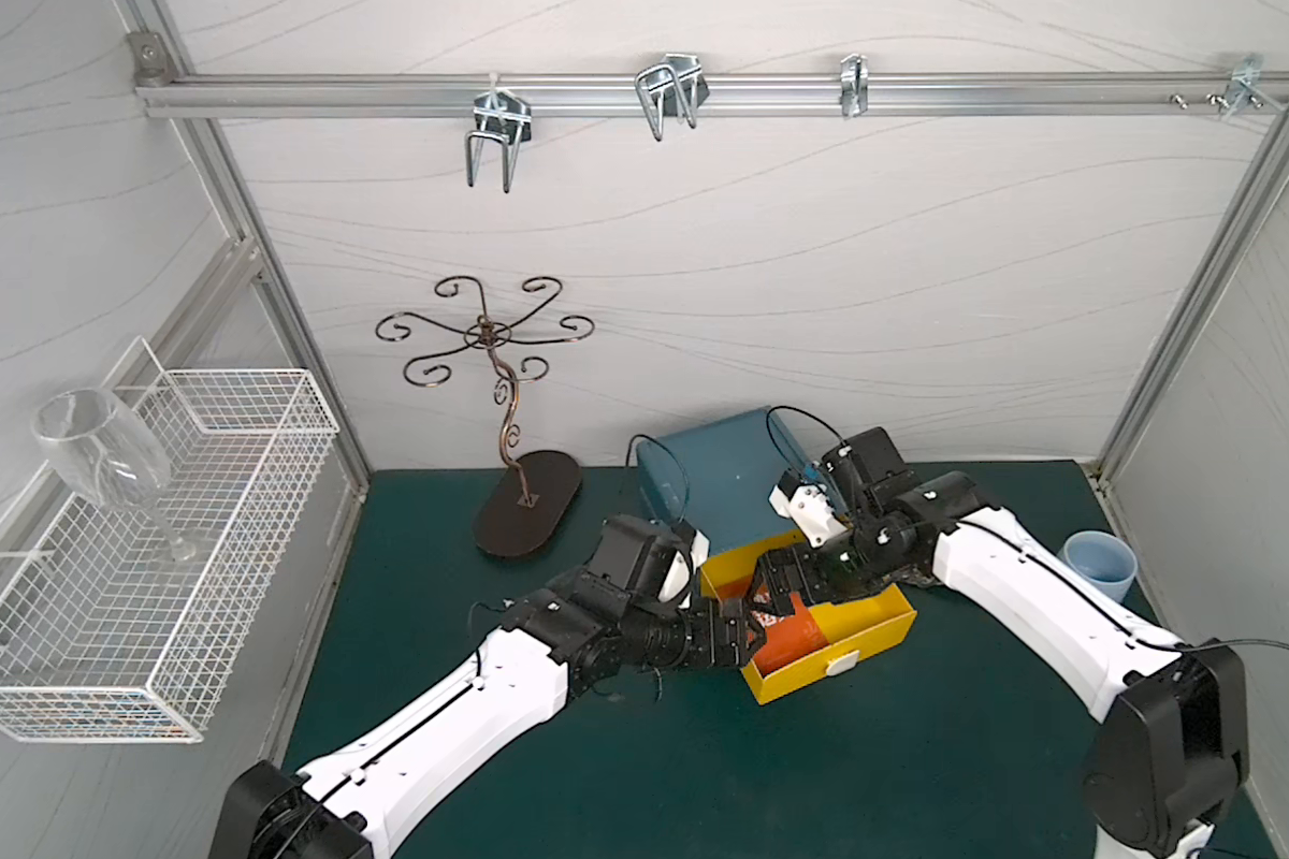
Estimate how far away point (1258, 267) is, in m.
0.95
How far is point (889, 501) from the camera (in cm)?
65.4
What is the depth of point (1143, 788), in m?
0.50
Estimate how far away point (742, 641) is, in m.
0.73
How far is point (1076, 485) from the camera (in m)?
1.24
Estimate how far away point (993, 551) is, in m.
0.59
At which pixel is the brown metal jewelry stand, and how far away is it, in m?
(532, 493), 1.170 m
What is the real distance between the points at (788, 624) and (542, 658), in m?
0.38
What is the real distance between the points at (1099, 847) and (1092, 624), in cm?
18.2
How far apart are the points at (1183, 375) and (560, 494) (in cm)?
90.4
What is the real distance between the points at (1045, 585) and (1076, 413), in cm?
72.4
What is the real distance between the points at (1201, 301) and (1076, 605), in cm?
69.8
